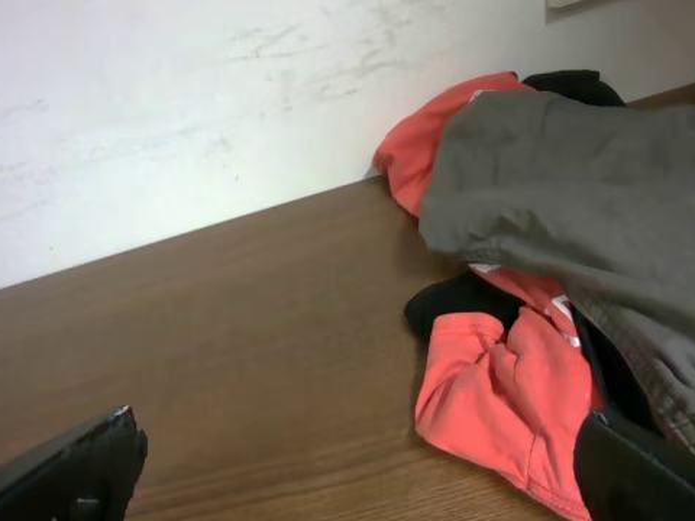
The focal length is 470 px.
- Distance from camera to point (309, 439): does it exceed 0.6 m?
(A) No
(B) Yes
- A
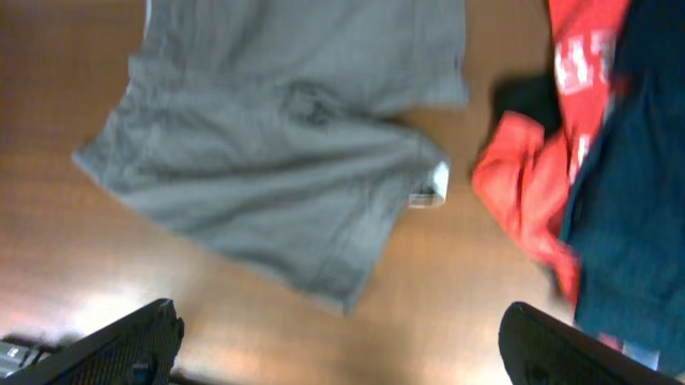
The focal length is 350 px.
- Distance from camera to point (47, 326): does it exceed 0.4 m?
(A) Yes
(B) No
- A
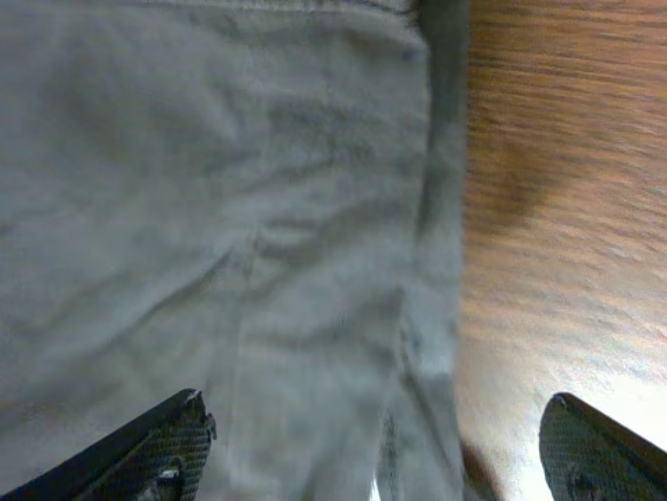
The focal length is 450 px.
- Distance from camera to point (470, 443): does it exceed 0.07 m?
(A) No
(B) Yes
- B
